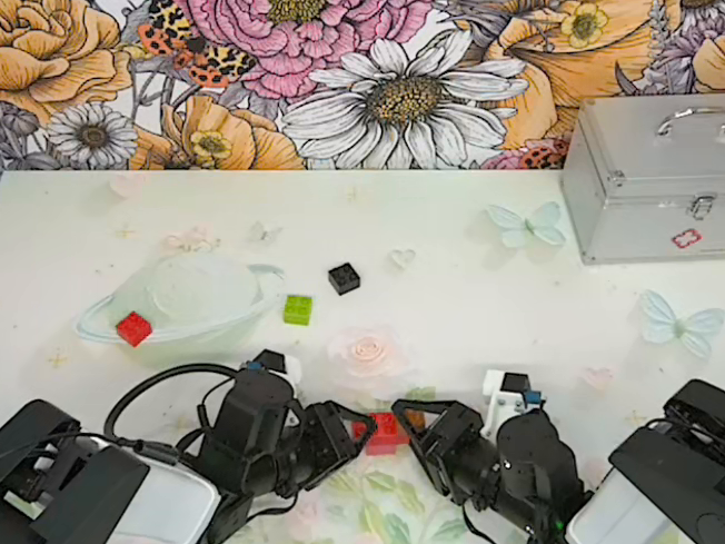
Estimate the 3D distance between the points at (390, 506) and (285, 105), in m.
0.56
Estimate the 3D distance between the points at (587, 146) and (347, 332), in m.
0.40
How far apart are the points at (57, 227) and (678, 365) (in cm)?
85.5
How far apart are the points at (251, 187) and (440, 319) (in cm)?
35.6
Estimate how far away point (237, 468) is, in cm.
75.9
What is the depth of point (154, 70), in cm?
113.2
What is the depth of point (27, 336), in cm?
107.0
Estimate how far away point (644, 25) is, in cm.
108.0
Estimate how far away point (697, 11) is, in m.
1.07
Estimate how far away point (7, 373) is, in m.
1.03
